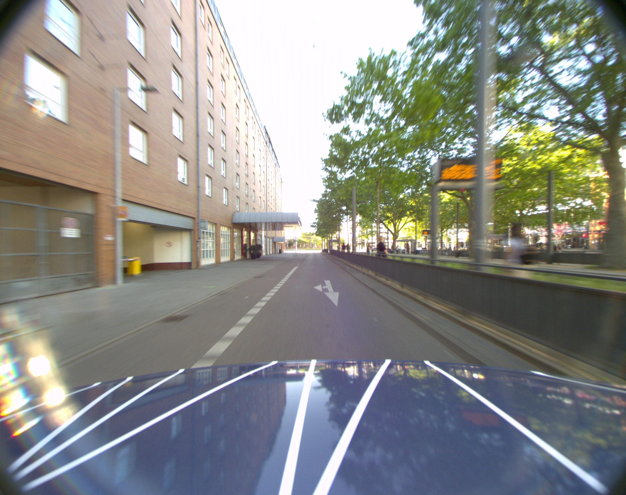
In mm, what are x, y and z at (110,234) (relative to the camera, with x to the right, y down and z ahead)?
(-8813, -648, 9499)

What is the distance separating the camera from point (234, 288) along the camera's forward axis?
32.2 ft

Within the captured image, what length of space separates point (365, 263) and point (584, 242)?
69.0 meters

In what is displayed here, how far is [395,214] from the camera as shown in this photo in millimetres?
45289

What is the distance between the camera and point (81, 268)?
9.07 meters

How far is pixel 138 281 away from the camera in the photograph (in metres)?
11.4

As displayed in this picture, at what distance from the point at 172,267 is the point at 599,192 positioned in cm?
5167

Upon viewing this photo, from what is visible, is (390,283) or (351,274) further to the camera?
(351,274)

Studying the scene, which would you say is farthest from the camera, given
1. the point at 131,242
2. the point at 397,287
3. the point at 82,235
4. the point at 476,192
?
the point at 131,242

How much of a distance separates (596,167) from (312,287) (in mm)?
44049

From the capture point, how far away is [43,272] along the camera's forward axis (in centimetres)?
733

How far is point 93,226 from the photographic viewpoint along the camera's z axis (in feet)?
29.3

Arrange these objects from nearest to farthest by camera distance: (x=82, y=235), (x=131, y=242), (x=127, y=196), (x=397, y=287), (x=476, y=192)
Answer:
(x=476, y=192) → (x=397, y=287) → (x=82, y=235) → (x=127, y=196) → (x=131, y=242)

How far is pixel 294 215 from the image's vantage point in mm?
24647

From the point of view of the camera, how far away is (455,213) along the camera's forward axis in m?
44.0

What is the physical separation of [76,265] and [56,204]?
8.50 feet

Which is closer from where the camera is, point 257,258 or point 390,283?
point 390,283

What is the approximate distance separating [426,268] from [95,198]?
40.8ft

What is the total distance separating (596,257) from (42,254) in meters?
27.3

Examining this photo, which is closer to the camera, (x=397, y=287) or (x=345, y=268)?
(x=397, y=287)

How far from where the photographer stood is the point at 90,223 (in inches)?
353

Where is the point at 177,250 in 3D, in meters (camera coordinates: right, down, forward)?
(-10.12, 0.02, 16.26)

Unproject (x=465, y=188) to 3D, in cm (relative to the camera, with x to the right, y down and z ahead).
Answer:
(384, -155, 556)
